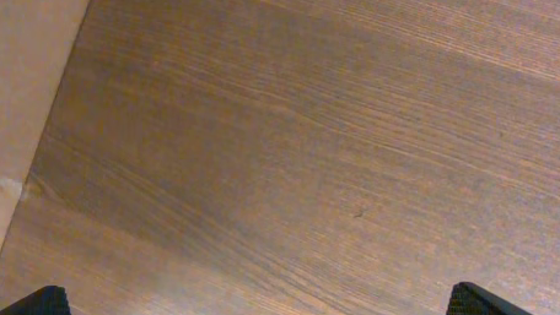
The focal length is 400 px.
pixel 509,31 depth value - 38.0 cm
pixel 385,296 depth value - 37.0 cm
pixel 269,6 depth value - 41.6 cm
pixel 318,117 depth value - 39.7 cm
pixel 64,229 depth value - 42.5 cm
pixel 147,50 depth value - 43.2 cm
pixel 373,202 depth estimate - 38.1 cm
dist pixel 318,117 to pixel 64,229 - 30.1 cm
